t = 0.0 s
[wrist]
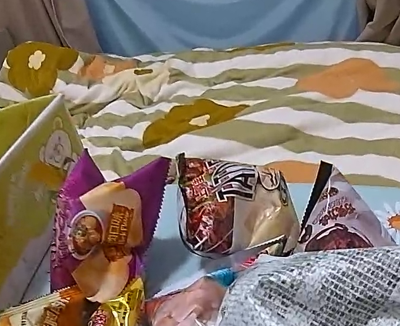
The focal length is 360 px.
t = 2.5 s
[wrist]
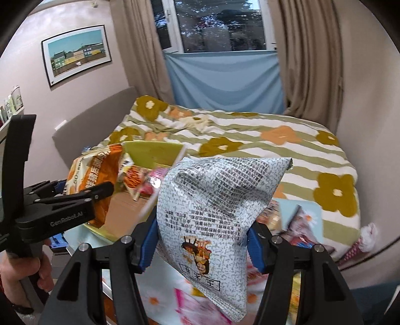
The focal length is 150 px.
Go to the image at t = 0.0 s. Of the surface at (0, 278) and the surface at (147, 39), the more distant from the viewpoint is the surface at (147, 39).
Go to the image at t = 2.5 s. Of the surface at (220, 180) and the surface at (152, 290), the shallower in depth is the surface at (220, 180).
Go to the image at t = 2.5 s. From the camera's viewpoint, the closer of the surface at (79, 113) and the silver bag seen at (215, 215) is the silver bag seen at (215, 215).
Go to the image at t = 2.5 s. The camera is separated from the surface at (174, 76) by 146 cm.
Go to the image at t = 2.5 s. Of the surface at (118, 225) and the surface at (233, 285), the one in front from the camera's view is the surface at (233, 285).
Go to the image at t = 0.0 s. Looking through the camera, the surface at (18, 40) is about 160 cm away.
